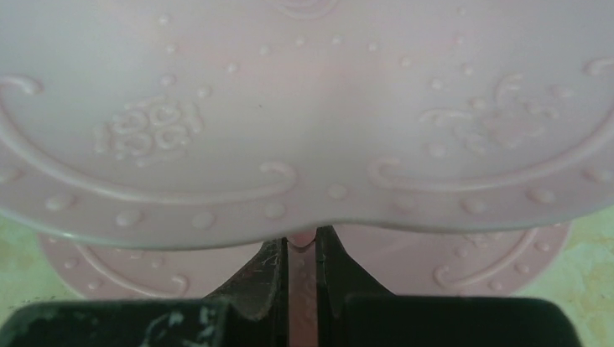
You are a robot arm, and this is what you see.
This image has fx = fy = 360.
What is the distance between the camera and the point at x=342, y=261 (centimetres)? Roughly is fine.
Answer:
10 centimetres
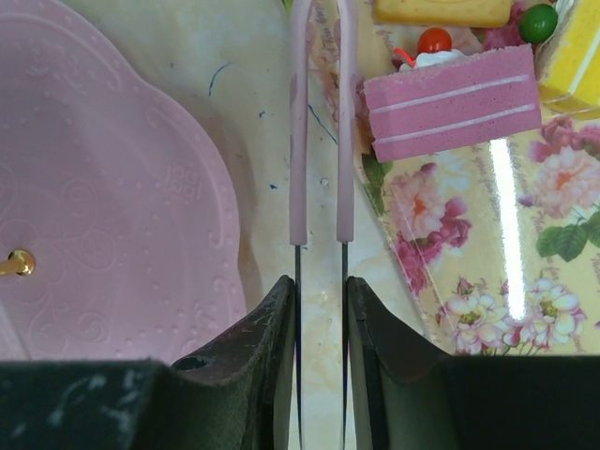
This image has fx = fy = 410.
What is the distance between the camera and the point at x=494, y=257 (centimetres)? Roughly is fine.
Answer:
19 centimetres
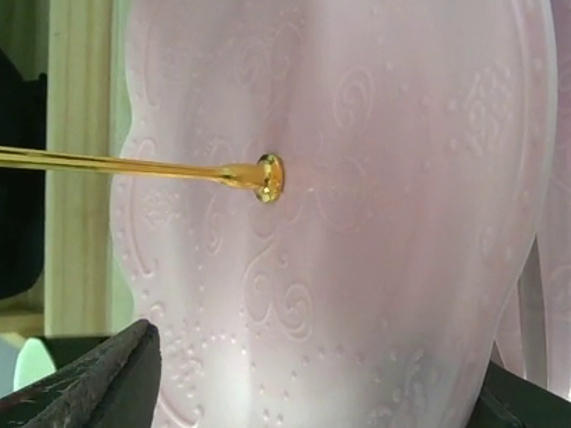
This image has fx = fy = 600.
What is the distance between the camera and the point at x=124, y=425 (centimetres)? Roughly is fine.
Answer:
12 centimetres
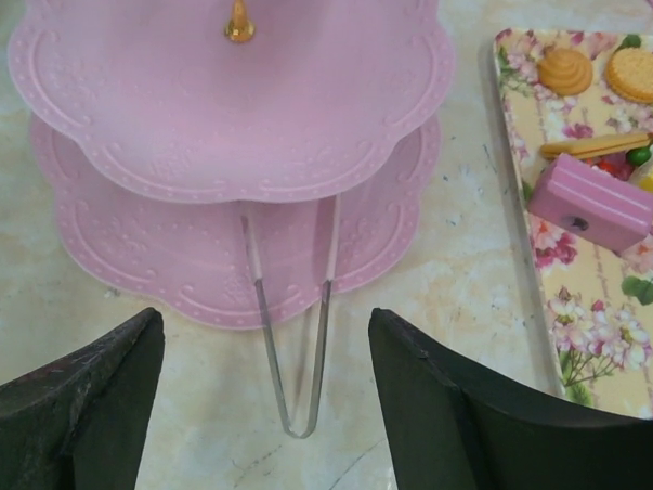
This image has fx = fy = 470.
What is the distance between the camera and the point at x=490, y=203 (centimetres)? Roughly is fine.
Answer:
33 centimetres
